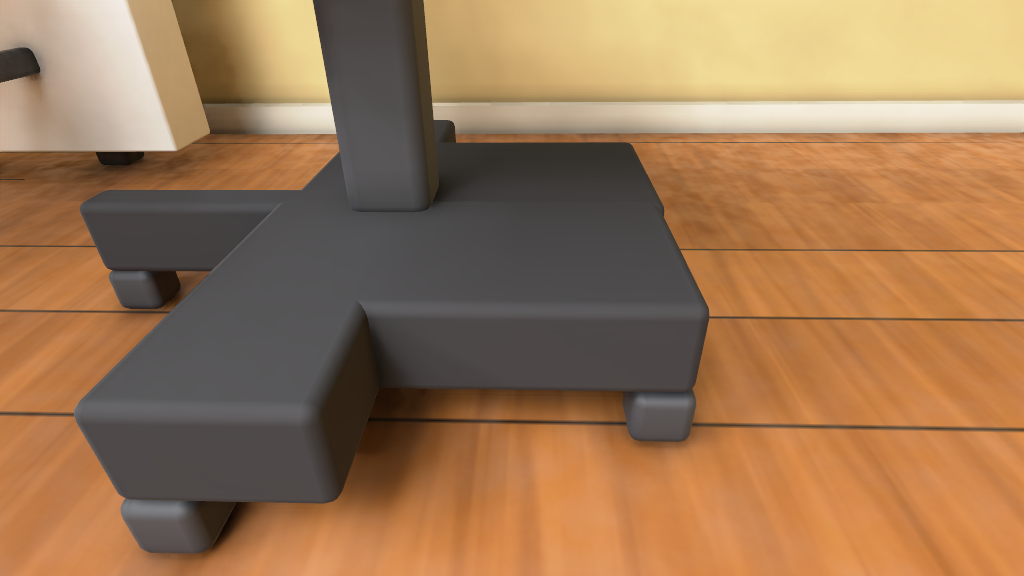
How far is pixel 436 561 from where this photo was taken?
14.08 inches

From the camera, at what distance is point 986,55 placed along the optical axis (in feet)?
3.675

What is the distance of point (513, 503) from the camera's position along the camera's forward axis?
1.295 ft

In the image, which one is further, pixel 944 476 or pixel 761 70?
pixel 761 70

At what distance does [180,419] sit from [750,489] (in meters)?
0.378

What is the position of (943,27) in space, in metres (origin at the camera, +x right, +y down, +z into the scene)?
(0.864, -0.521, 1.096)

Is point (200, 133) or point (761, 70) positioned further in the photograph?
point (761, 70)

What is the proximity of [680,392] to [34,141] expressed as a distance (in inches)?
45.10

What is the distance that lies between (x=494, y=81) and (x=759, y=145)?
566mm

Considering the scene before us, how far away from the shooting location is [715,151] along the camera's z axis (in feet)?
3.550

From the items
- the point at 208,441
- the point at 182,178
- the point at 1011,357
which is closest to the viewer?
the point at 208,441

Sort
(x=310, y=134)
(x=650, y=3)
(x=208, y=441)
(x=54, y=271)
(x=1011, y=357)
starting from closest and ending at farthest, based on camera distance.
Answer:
(x=208, y=441) → (x=1011, y=357) → (x=54, y=271) → (x=650, y=3) → (x=310, y=134)

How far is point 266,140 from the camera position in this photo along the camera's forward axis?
1183 mm

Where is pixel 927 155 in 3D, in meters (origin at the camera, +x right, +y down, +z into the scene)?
(0.793, -0.253, 1.046)

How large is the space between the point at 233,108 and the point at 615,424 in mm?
1134

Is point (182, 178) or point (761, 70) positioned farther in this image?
point (761, 70)

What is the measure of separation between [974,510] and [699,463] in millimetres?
186

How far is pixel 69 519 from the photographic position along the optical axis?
1.272 feet

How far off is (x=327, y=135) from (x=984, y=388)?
1180 millimetres

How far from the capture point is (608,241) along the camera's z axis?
462 millimetres

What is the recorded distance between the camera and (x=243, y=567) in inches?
14.00

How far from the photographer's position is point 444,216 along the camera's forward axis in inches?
20.08

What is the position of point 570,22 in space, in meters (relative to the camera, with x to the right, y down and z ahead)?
(0.119, -0.540, 1.114)
